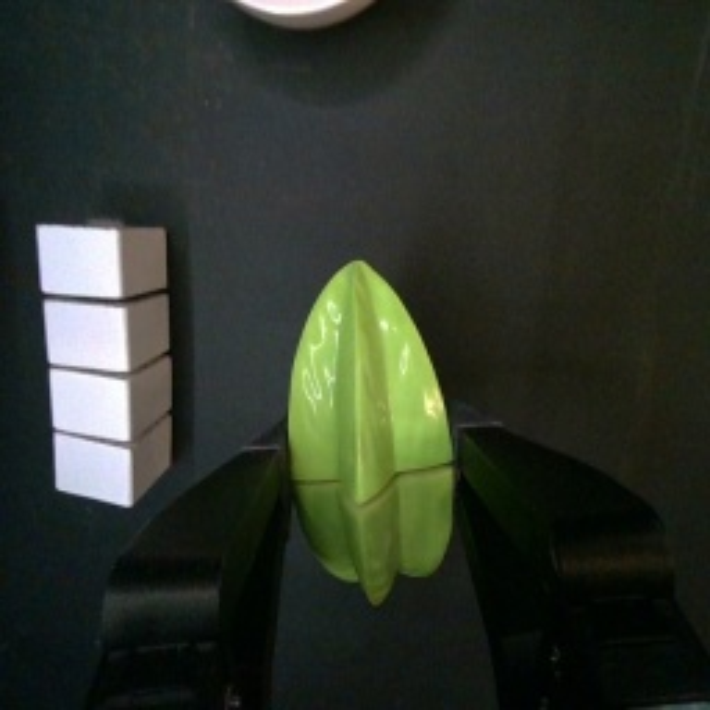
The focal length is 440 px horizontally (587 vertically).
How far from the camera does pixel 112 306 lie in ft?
0.561

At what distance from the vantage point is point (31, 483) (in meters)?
0.226

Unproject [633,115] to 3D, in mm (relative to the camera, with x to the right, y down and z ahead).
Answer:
(107, -70, 166)

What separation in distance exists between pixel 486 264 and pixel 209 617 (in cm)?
14.9

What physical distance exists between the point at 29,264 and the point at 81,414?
6.9 centimetres

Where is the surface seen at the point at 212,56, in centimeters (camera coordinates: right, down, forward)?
(-6.0, -9.4, 18.0)

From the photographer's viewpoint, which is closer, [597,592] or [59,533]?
[597,592]

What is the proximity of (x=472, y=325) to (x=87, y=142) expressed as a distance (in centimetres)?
18.0

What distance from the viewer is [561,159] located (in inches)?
6.74

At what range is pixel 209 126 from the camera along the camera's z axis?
7.26 inches

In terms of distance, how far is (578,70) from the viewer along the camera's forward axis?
6.52 inches

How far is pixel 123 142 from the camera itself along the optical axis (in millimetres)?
189

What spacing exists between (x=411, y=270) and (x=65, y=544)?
0.212 meters

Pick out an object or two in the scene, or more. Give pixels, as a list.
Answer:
- starfruit (370,417)

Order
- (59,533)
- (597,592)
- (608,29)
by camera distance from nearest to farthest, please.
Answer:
(597,592), (608,29), (59,533)

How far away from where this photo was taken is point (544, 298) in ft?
0.592

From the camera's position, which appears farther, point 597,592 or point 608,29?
point 608,29

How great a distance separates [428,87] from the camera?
173 millimetres
